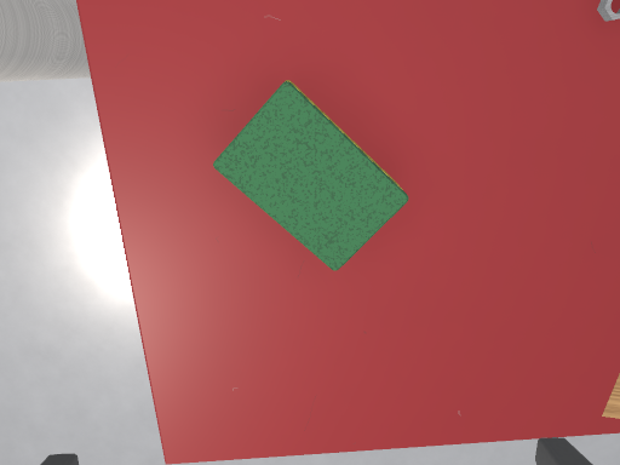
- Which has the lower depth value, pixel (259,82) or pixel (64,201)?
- Comparing pixel (259,82) and pixel (64,201), the smaller distance from the camera belongs to pixel (259,82).
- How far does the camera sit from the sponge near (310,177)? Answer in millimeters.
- From the lens, the sponge near (310,177) is about 295 mm away.
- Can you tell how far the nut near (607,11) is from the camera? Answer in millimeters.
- Relative to the camera, the nut near (607,11) sits at a depth of 300 mm.
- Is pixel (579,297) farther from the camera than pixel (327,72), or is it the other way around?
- Of pixel (579,297) and pixel (327,72), the one with the larger depth is pixel (579,297).
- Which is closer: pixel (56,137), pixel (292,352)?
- Weighing pixel (56,137) against pixel (292,352) for camera distance, the nearer is pixel (292,352).
